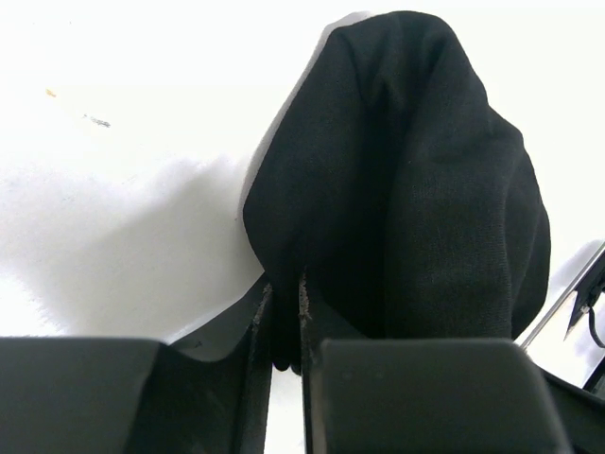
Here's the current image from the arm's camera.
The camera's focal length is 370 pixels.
Query: depth of the spot at pixel [255, 251]
Measure in inches.
Result: 5.4 inches
Query: depth of the spot at pixel [216, 58]
Measure in inches.
Result: 4.2 inches
Query: depth of the spot at pixel [182, 197]
Measure in inches.
Result: 4.6 inches
Query: depth of the spot at pixel [466, 204]
Measure in inches.
Result: 5.0 inches
